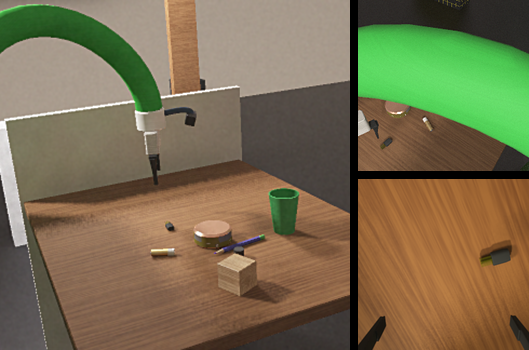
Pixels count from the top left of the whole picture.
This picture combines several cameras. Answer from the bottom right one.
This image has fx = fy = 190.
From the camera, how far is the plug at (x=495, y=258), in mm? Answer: Approximately 235mm.
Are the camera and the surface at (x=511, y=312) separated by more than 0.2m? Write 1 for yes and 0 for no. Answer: 1
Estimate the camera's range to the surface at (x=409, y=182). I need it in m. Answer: Approximately 0.224m.
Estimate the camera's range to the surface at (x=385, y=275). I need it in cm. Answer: Approximately 26.1cm.
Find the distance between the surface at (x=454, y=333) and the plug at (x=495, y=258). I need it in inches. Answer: Approximately 5.3in.
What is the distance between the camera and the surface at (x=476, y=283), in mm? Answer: Approximately 259mm.
